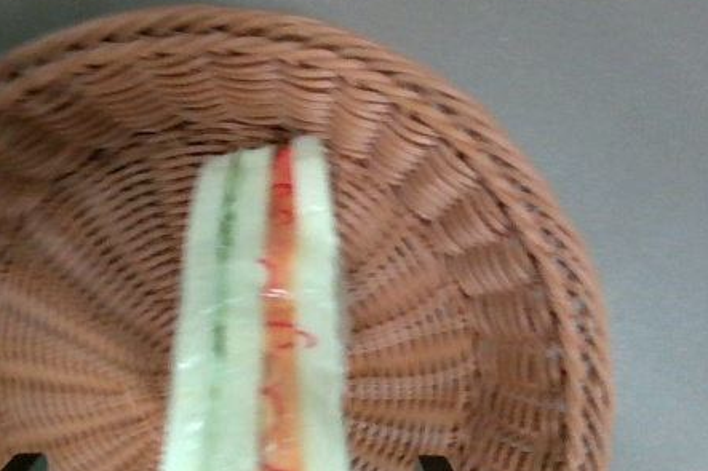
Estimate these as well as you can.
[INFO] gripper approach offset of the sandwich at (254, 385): 1.4 centimeters
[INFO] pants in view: NO
